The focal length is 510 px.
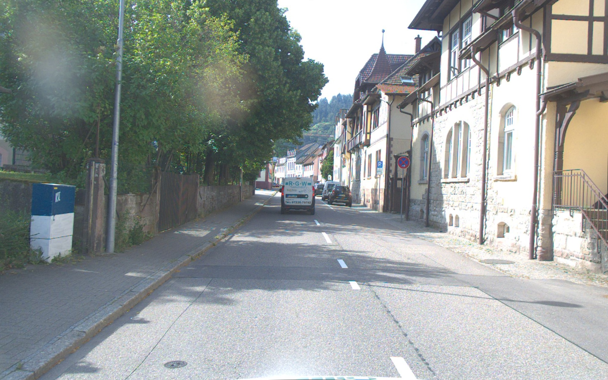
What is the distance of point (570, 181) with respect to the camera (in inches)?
470

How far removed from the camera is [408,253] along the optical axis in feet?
39.0

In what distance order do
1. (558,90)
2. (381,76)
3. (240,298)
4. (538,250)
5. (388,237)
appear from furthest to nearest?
(381,76)
(388,237)
(538,250)
(558,90)
(240,298)

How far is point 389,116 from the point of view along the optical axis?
3358cm

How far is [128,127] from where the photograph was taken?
31.8ft

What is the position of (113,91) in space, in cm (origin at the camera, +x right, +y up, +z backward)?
(-369, 173, -968)

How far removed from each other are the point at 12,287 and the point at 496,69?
43.8 feet

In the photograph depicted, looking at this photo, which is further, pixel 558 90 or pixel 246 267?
pixel 558 90

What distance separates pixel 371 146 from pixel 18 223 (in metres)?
33.7

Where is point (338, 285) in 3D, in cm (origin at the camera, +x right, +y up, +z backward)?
(44, -142, -772)

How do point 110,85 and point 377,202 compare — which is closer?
point 110,85

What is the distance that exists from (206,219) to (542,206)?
10.9m

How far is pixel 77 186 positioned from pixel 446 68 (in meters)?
15.3

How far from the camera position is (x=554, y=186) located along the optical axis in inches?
470

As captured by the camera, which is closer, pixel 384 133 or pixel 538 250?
pixel 538 250

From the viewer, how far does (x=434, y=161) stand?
70.9 feet

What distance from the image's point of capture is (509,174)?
13773 mm

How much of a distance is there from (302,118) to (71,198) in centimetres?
2062

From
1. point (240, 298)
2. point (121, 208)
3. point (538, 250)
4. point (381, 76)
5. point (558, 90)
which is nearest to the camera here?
point (240, 298)

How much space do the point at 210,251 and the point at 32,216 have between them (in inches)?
152

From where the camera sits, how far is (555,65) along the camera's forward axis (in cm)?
1197

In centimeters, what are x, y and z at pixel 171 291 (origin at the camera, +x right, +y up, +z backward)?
(-189, -137, -702)

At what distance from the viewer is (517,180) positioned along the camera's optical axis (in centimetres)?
1341
